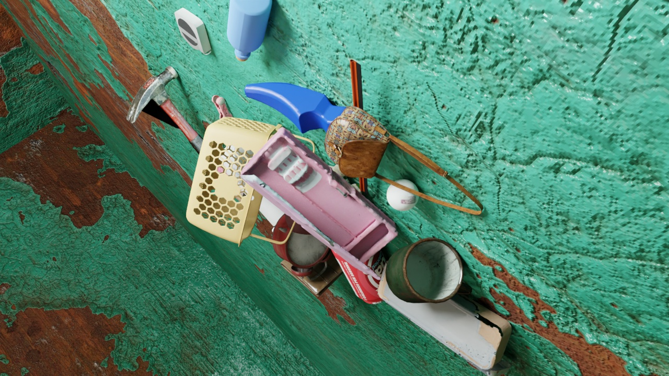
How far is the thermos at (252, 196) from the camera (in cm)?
100.8
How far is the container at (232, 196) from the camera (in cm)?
75.6
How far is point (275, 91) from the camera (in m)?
0.60
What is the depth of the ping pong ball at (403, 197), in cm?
60.3
